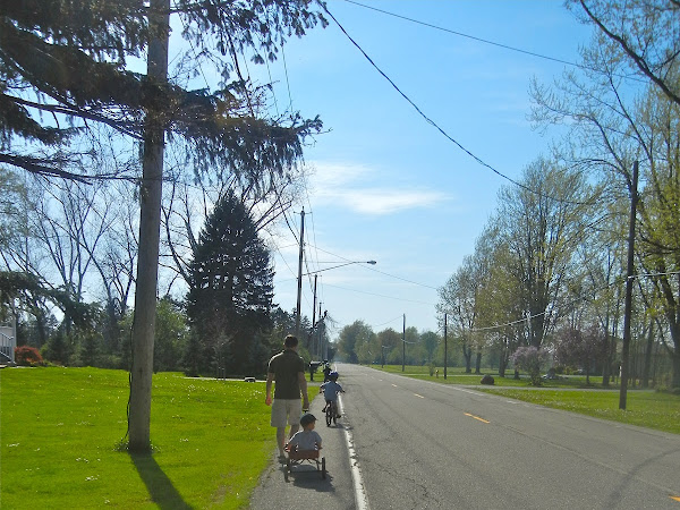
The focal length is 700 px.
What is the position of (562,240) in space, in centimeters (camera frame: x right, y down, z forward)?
(1122, -71, 3525)

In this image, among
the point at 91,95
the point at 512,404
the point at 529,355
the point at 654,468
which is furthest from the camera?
the point at 529,355

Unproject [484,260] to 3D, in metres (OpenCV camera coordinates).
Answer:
(15.70, 0.55, 76.00)

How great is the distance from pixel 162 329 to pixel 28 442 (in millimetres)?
40876

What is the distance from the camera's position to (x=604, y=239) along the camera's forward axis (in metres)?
34.8

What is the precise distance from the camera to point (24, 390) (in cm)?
2042

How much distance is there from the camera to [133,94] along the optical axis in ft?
25.7

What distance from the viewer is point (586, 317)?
6216 cm

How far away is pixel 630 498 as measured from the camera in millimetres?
8477

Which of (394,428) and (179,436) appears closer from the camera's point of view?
(179,436)

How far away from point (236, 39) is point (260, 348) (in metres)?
48.0

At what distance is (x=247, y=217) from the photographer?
5569cm

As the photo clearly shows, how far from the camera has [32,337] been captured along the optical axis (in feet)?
205

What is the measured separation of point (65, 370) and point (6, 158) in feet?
82.5

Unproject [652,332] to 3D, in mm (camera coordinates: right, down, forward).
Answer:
(22916, 5698, 51344)

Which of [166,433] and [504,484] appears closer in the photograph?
[504,484]

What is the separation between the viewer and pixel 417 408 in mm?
22688

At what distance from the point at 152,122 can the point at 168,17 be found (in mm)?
1606

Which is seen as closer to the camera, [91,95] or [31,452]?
[91,95]

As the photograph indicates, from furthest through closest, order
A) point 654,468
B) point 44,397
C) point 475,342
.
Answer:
point 475,342, point 44,397, point 654,468

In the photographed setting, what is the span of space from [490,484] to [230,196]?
27.5 feet

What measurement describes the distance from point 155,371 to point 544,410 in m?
31.9

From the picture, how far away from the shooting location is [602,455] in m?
12.3
